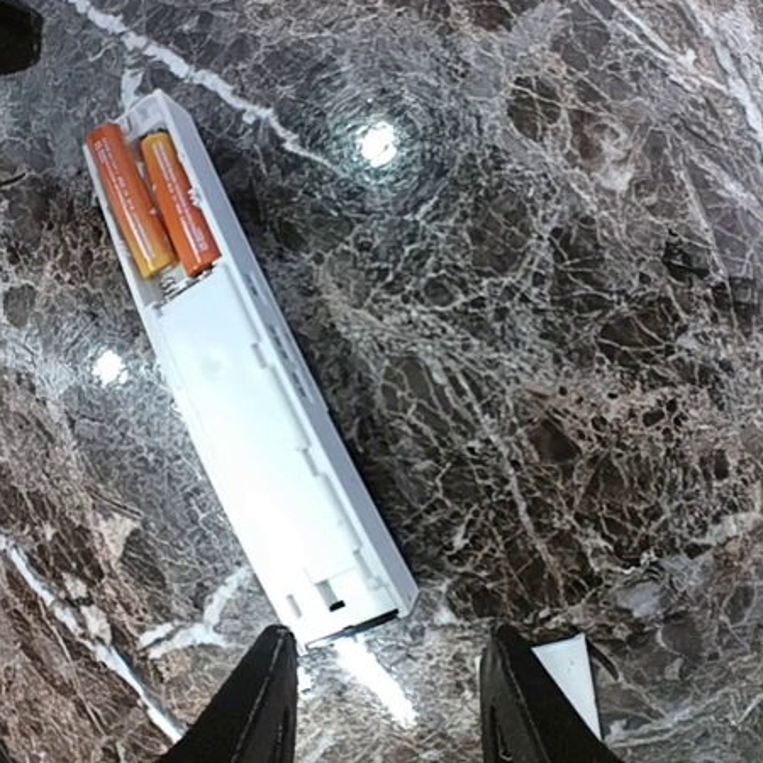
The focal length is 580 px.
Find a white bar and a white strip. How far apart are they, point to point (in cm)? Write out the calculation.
White bar: pixel (328, 563), depth ≈ 12.1 cm
White strip: pixel (109, 24), depth ≈ 17.4 cm
Gap across the image ≈ 19.1 cm
Depth gap = 17.4 - 12.1 = 5.3 cm
Straight-line distance = √(gap across the image² + depth gap²) = √(19.1² + 5.3²) = 19.8 cm
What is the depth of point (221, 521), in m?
0.153
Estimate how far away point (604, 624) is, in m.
0.132
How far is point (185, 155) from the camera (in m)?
0.138
